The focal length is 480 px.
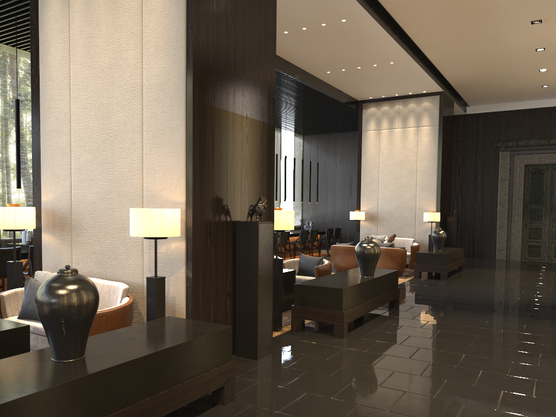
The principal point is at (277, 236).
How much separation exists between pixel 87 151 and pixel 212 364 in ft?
8.23

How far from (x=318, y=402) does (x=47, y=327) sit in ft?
5.96

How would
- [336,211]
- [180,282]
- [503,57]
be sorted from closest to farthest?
1. [180,282]
2. [503,57]
3. [336,211]

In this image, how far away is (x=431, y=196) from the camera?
38.0 ft

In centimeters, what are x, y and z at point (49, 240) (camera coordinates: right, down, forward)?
(-229, 3, 482)

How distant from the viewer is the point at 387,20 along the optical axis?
7691 millimetres

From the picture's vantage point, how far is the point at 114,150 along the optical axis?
4.29 m

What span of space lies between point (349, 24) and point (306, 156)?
30.4 ft

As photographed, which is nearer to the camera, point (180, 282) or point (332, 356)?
point (180, 282)

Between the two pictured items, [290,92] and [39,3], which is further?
[290,92]

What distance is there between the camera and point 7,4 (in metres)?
6.19

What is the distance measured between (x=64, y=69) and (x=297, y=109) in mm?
8409

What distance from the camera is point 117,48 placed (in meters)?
4.21

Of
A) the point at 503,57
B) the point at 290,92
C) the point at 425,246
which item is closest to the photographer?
the point at 503,57

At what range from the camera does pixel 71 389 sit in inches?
87.3

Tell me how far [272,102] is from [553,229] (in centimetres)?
1124

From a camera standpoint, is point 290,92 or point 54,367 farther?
point 290,92

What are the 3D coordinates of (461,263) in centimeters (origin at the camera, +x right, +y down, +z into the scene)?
(404, 59, 1061)

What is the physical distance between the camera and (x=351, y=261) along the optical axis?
10121 millimetres

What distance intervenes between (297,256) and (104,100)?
1017 centimetres

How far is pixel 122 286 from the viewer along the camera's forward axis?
3.98 meters

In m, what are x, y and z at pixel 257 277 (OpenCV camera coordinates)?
(-0.18, 0.35, 4.16)

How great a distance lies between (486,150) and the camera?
1369 centimetres
